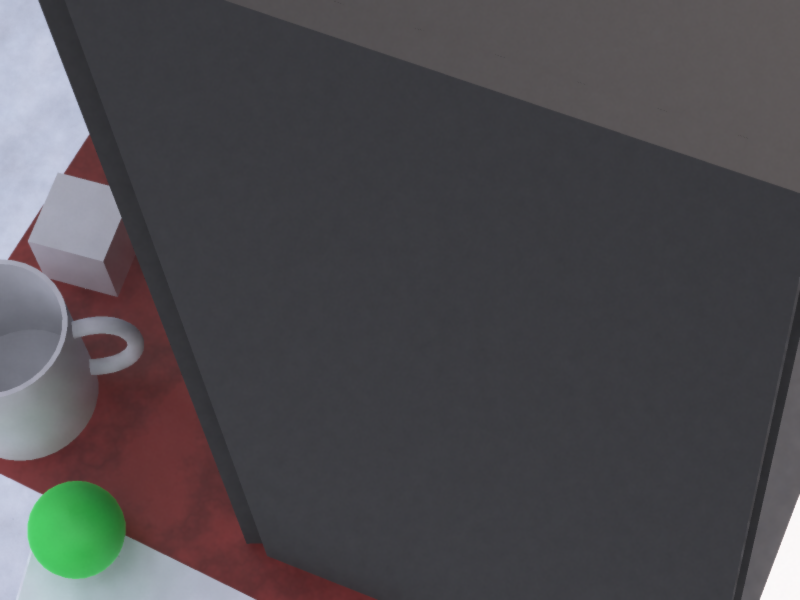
* **the cube near (82, 236) distance from the ball near (76, 529):** 0.19 metres
* **lens-to-ball near (76, 529) distance:** 1.28 metres
* **distance from the point at (104, 267) to the point at (2, 250):** 1.00 metres
* **the cube near (82, 236) depth:** 1.37 metres
